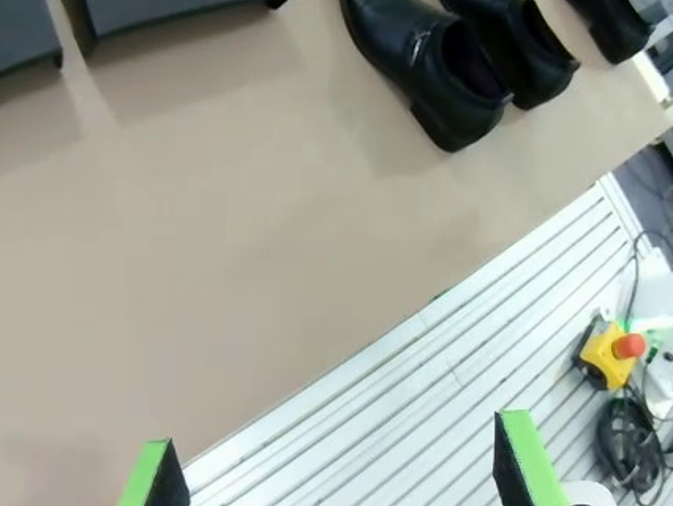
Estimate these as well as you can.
Distance of point x=635, y=283 relative to point x=645, y=309?
1) 108 millimeters
2) 391 millimeters
3) 57 millimeters
4) 206 millimeters
3
What's the distance from my viewpoint to point x=659, y=62?
1) 2518 millimeters
2) 5282 millimeters
1
Estimate how far from the lens point x=518, y=46 is.
1) 666 millimeters
2) 1385 millimeters
1
What is the depth value of point x=73, y=225?
1) 327 millimeters
2) 461 millimeters
2
Range to point x=645, y=309?
1) 1857 millimeters
2) 856 millimeters
2
